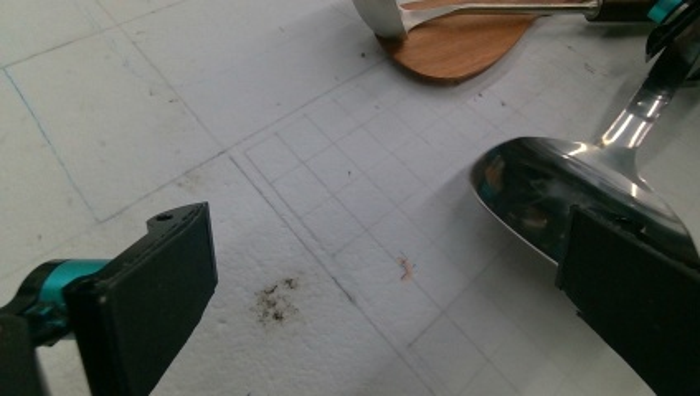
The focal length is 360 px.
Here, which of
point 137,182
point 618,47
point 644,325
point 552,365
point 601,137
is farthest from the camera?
point 618,47

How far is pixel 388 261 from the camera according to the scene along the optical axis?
15.7 centimetres

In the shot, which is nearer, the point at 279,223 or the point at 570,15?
the point at 279,223

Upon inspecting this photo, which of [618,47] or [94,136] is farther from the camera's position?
[618,47]

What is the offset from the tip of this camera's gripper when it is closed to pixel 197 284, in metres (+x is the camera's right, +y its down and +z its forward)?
(-0.046, 0.013, -0.028)

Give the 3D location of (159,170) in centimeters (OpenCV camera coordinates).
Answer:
(-9.2, -1.3, 17.3)

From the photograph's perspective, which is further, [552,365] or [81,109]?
[81,109]

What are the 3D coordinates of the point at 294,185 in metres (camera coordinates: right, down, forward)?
(-0.027, -0.006, 0.173)

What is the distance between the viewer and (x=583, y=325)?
5.82 inches

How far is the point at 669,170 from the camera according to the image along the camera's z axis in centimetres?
19.1

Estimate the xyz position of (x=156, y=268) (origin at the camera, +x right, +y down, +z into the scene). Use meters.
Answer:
(-0.037, 0.013, 0.068)

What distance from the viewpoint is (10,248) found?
0.493 ft

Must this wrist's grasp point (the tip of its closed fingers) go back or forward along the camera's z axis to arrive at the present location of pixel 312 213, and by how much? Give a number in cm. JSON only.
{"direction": "forward", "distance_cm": 5.3}

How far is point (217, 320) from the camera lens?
14.0cm

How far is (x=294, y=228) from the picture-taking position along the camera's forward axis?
16.2 centimetres

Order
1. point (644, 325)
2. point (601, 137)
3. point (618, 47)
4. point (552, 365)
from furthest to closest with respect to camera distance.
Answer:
point (618, 47) > point (601, 137) > point (552, 365) > point (644, 325)

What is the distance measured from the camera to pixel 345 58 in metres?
0.22

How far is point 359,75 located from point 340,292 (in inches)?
5.13

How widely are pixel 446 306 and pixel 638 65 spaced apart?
8.56 inches

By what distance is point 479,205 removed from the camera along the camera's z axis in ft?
0.57

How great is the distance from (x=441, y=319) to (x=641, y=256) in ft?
0.29

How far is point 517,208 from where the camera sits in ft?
0.51

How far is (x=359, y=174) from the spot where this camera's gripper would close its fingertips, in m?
0.07

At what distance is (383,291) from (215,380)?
72mm

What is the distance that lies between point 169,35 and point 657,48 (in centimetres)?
29.8

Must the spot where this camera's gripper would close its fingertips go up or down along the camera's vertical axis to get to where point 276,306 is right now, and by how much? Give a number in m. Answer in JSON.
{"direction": "down", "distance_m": 0.036}

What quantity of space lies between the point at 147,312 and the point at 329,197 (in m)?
0.11
